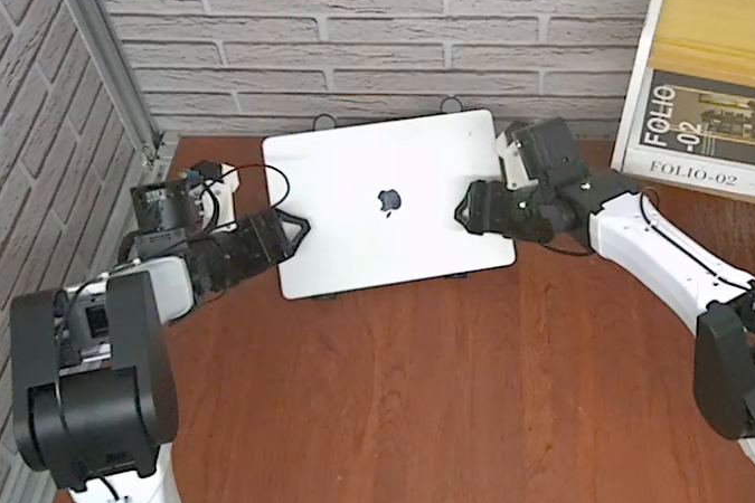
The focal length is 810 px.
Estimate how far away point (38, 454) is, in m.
0.547
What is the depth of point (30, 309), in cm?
57.1
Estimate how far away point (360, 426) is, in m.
0.938
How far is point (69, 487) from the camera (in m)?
0.556
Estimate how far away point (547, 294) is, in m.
1.062
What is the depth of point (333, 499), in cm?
88.8
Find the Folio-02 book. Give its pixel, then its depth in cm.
(691, 131), 96.6 cm
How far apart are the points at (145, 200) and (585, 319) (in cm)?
53.7
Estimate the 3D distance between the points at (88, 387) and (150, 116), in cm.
76.3
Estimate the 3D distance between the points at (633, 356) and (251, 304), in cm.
48.6
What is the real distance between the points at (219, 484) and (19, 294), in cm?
32.7
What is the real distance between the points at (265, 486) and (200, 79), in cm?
60.4
